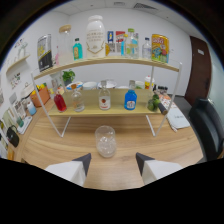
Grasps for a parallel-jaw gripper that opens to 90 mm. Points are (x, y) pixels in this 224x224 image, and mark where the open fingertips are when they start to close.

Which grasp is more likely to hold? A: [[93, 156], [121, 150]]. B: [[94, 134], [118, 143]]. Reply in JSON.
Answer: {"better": "B", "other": "misses"}

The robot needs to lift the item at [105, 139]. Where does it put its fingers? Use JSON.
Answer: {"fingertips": [[92, 140], [118, 137]]}

